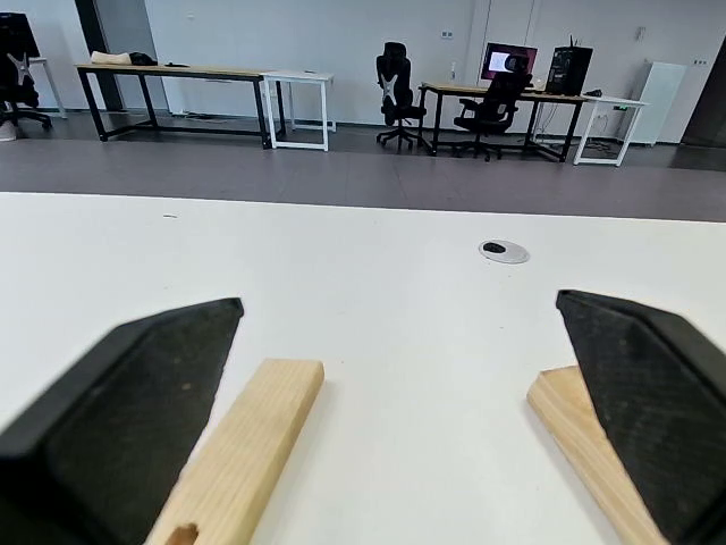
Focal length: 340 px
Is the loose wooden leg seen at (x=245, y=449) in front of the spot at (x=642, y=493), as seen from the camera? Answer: No.
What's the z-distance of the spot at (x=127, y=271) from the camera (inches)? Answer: 13.0 in.
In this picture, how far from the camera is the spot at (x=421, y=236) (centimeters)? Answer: 43.9 cm.
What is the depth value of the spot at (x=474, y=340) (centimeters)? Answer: 28.1 cm.
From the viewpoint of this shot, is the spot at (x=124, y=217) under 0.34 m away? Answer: No.
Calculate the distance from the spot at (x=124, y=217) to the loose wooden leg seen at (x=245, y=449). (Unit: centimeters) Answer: 39.3 cm.
